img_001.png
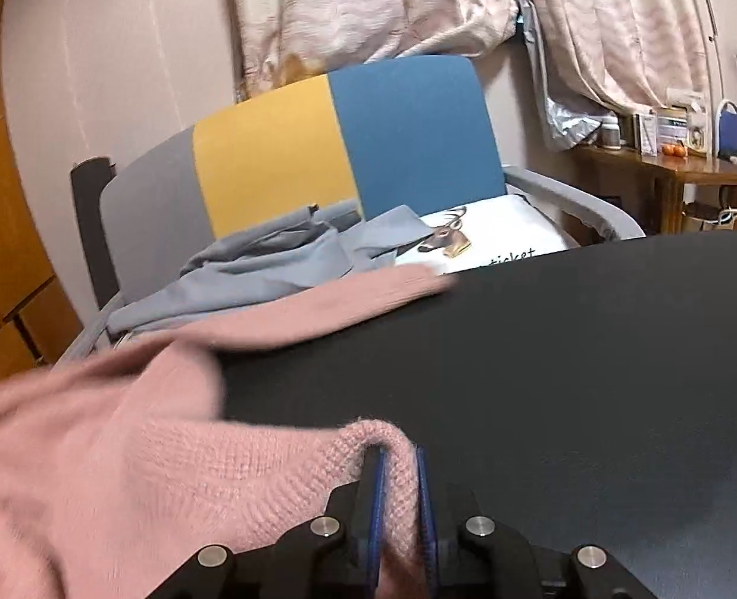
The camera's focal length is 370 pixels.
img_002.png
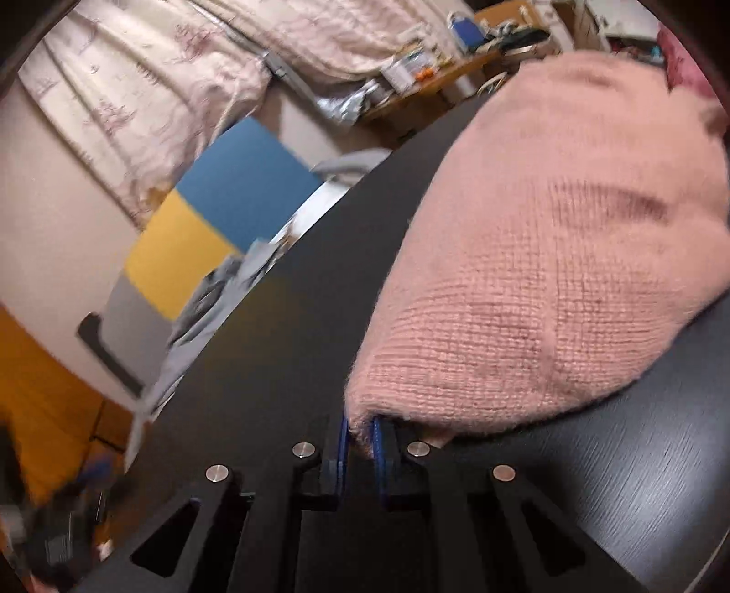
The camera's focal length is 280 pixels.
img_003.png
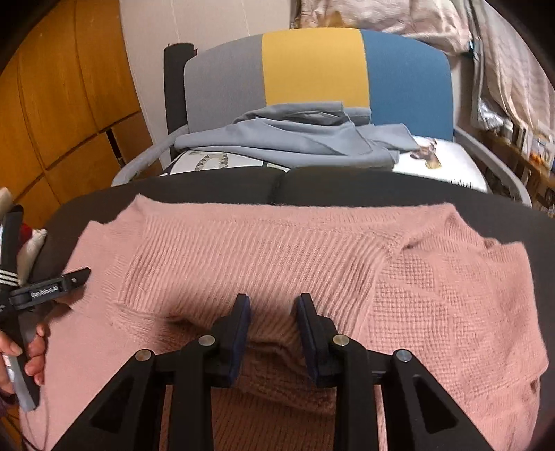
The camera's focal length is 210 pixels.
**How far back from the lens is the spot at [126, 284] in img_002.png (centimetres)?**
Estimated at 80.9 centimeters.

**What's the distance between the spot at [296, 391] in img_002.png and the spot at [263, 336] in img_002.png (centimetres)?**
It comes to 12.1 centimeters.

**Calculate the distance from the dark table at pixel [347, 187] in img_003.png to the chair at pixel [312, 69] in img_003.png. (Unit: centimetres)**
I'd say 61.9 centimeters.

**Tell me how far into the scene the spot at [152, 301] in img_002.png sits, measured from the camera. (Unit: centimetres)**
It's roughly 84.8 centimeters from the lens.

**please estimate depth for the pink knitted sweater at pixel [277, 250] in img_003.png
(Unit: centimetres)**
The depth is 14.3 centimeters.

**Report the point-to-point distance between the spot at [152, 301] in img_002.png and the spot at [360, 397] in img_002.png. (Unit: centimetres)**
Around 108.5 centimeters, point to point.

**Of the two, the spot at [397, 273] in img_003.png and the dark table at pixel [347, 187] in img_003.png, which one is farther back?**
The dark table at pixel [347, 187] in img_003.png, it's more distant.

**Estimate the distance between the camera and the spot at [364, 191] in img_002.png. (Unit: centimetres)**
Looks like 38.0 centimeters.

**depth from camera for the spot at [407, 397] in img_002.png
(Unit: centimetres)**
9.2 centimeters or so.

